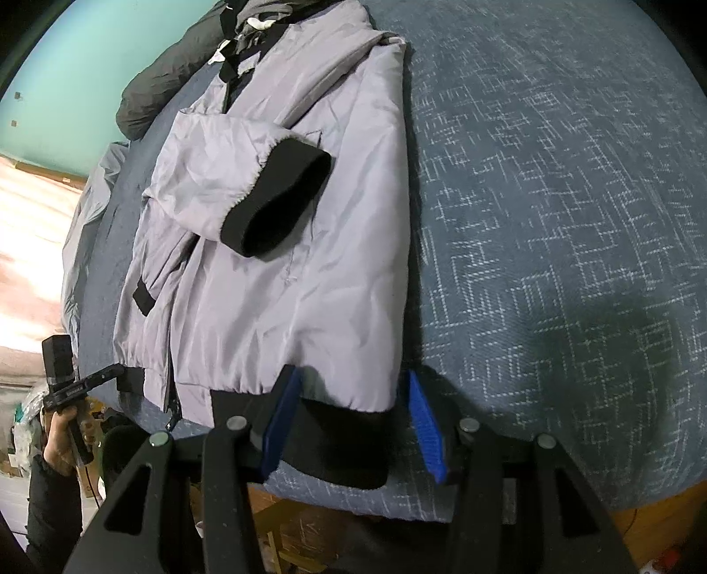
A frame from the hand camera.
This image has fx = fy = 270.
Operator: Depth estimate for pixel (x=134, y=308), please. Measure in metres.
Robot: Maybe 0.302 metres.
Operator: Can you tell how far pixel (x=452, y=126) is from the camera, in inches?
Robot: Approximately 5.2 inches.
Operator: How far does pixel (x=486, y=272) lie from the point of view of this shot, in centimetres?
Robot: Depth: 10.7 centimetres.
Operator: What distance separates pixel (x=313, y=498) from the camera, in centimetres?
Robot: 14.6 centimetres from the camera.
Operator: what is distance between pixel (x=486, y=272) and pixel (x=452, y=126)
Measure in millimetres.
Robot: About 97 millimetres apart.
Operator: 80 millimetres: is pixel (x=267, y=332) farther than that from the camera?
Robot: Yes
